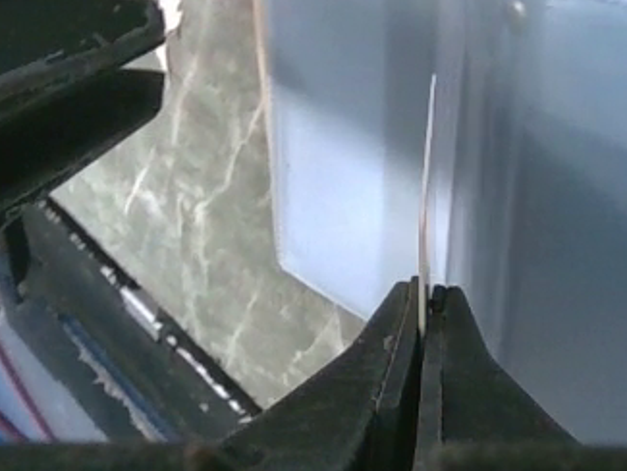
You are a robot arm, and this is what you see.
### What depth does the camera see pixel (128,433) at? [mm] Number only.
417

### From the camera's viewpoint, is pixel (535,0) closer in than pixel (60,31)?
Yes

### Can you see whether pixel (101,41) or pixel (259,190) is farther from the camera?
pixel (259,190)

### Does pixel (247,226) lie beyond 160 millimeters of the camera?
Yes

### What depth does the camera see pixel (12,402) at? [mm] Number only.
606

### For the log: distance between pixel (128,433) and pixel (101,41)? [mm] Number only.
279

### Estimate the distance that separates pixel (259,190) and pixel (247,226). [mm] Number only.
17

